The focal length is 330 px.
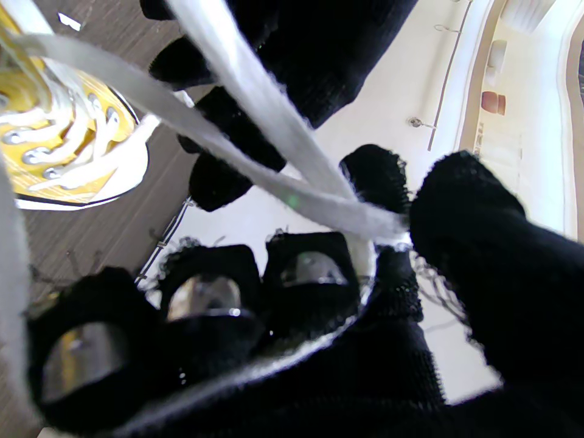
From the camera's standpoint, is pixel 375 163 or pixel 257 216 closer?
pixel 375 163

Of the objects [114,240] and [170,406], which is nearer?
[170,406]

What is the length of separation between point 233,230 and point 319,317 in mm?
422

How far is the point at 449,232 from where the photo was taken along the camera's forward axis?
69 millimetres

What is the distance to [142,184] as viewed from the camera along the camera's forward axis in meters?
0.348

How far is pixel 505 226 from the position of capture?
62 millimetres

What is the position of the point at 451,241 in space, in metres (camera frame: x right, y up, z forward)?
(0.032, -0.004, 0.068)

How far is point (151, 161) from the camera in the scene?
0.349 meters

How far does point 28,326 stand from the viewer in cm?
6.3

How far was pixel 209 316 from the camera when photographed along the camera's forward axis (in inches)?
2.43

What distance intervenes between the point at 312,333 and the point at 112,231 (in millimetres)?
314

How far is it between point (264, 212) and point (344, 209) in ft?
1.372

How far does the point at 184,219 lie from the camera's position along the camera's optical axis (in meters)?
0.485

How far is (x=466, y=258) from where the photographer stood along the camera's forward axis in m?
0.065

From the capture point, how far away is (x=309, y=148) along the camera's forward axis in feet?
0.282

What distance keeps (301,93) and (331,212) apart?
0.040m

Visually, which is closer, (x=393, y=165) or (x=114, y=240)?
(x=393, y=165)

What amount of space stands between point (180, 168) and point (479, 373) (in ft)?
1.511

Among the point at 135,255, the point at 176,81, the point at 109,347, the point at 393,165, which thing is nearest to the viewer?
the point at 109,347

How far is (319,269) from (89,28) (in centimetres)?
21.6

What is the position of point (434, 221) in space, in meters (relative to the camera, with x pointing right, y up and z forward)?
(0.030, -0.001, 0.073)

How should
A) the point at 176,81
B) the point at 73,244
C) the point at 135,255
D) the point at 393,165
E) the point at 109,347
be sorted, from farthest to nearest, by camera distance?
the point at 135,255 > the point at 73,244 > the point at 176,81 > the point at 393,165 > the point at 109,347

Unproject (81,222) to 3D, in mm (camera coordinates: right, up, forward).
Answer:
(-177, -3, 271)
